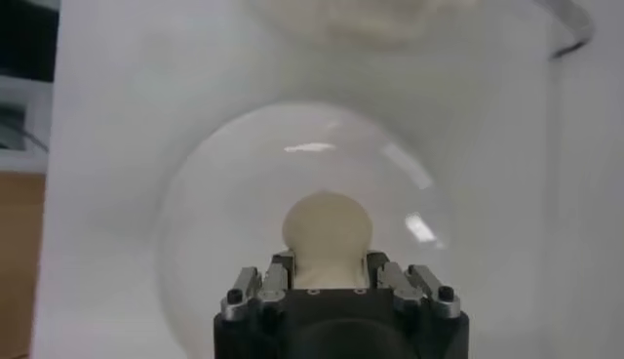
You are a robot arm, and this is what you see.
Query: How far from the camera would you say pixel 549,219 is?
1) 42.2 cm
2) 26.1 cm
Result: 1)
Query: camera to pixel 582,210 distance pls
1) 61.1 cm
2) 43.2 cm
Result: 2)
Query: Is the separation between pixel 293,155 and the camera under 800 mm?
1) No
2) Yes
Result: 2)
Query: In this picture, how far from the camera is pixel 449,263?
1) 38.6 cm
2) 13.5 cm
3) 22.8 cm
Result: 1)
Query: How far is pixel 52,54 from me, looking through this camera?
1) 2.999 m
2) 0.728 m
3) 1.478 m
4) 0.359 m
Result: 2)
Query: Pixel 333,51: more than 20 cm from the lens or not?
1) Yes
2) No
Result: 1)
